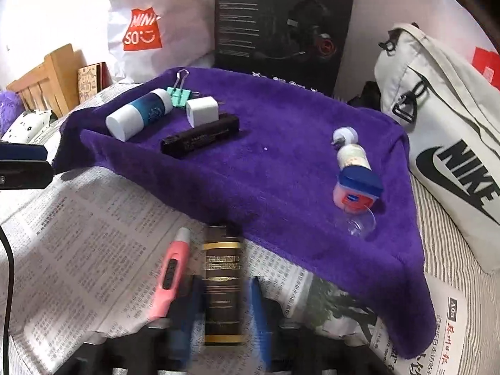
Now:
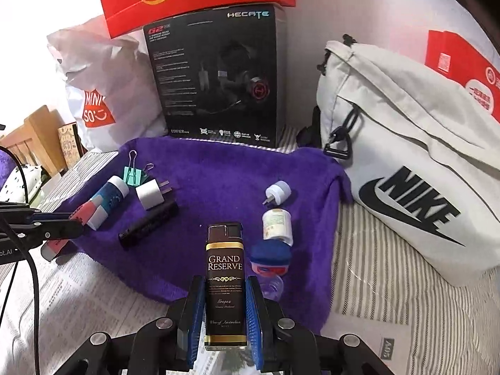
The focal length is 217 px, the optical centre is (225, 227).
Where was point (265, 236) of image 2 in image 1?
[348, 167]
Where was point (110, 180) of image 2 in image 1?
[153, 91]
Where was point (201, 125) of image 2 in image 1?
[255, 69]
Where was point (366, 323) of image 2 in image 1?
[433, 280]
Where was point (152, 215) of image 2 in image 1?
[207, 127]
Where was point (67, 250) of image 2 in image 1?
[81, 163]
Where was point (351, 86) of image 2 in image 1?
[419, 62]
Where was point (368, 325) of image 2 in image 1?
[435, 283]
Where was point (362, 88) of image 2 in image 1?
[428, 67]
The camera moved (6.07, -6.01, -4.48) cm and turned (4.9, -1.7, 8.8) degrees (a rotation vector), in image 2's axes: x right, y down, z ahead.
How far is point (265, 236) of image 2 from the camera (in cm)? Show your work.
In image 1: (348, 167)
Lens distortion: too large to triangulate
Depth ≈ 19.9 cm
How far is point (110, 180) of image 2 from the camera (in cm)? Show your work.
In image 1: (153, 91)
Lens distortion: too large to triangulate
Depth ≈ 26.6 cm
